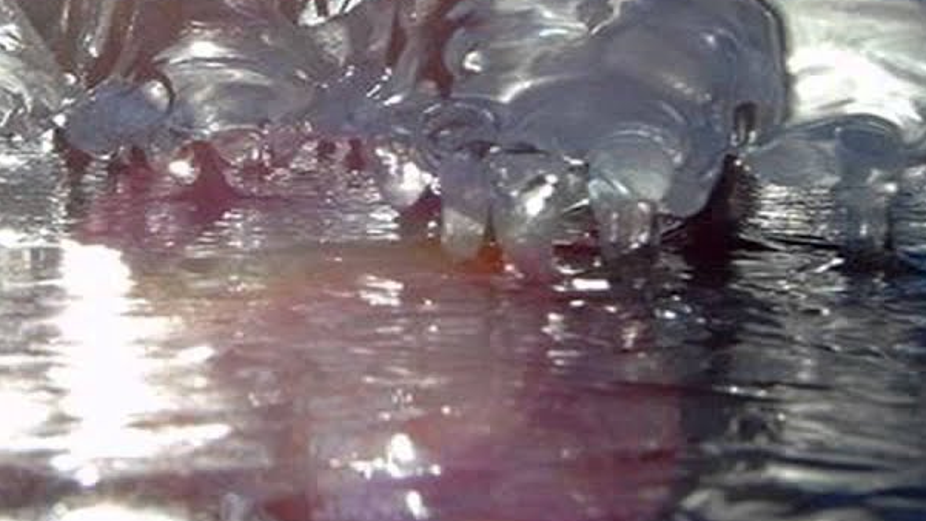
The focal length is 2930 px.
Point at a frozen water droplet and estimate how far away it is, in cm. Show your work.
Pixel: (527, 208)
Endpoints: (526, 153), (533, 276)
Apparent span = sqrt((533 - 526)^2 + (276 - 153)^2) = 123 px
Real span ≈ 2.7 cm
Depth = focal length * real span / apparent span = 2930 * 2.7 / 123 = 64.3 cm
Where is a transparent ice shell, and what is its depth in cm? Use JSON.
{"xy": [567, 60], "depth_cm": 63.1}
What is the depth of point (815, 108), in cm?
65.3
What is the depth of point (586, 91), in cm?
62.3
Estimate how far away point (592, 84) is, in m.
0.625
